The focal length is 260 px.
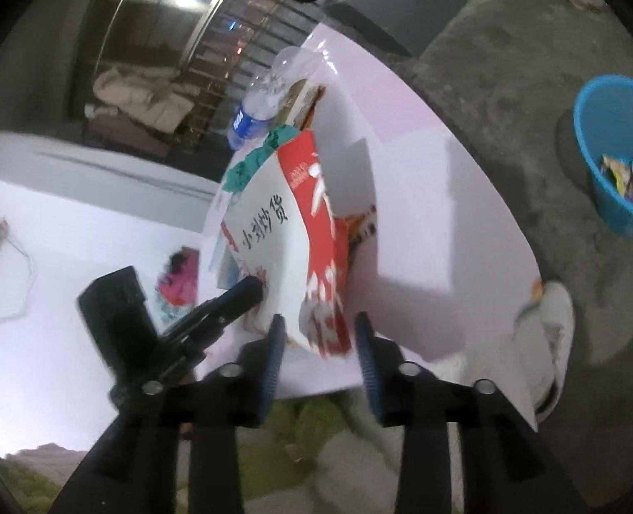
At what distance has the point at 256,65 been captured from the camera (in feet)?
5.827

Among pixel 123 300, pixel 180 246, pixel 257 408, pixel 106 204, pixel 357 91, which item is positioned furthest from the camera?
pixel 180 246

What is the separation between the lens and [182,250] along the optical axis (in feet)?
4.760

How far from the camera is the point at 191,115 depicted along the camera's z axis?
1949 millimetres

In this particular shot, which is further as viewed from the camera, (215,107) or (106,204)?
(215,107)

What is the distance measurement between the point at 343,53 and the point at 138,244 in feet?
5.083

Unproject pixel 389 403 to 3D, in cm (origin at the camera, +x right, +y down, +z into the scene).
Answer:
(2.2, 4.5, 6.7)

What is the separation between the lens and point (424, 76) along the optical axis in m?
0.739

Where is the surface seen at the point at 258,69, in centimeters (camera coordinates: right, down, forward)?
(-52.7, -169.4, 181.6)

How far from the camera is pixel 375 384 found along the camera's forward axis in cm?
7.6

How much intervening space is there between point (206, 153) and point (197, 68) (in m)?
0.911

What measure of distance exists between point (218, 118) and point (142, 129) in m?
0.802

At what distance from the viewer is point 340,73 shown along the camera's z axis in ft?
0.893

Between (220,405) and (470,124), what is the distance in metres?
0.825

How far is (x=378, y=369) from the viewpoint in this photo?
3.14 inches

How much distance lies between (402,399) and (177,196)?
1.658m

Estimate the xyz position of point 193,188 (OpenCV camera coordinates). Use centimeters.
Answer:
(-78.1, -43.5, 144.7)

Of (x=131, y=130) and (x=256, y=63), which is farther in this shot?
(x=256, y=63)

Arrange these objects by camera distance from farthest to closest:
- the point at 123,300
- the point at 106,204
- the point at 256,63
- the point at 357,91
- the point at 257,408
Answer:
the point at 256,63
the point at 106,204
the point at 357,91
the point at 123,300
the point at 257,408

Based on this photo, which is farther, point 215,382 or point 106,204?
point 106,204

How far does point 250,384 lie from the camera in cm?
7.9

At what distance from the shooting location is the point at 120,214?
1.108m

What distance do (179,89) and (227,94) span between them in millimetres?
525
